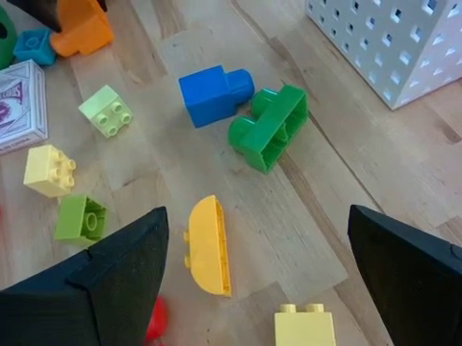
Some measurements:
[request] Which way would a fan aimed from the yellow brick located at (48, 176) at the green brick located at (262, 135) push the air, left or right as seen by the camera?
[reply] right
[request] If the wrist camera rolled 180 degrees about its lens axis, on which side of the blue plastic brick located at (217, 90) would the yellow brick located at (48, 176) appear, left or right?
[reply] right
